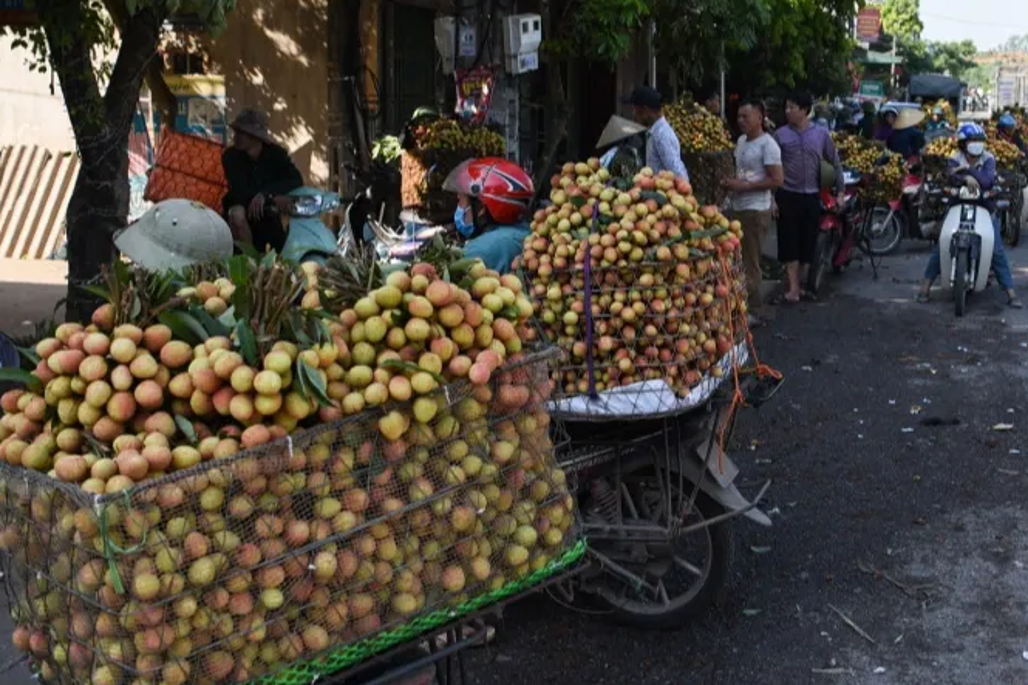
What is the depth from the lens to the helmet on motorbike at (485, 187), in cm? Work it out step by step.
Edge pixels: (454, 168), (526, 216)
True size across the line of sight ≈ 34.6 cm
Apparent size = sqrt((526 - 454)^2 + (216 - 168)^2) = 87 px
Focal length ≈ 1340 px
Distance = focal length * true size / apparent size = 1340 * 34.6 / 87 = 532.9 cm
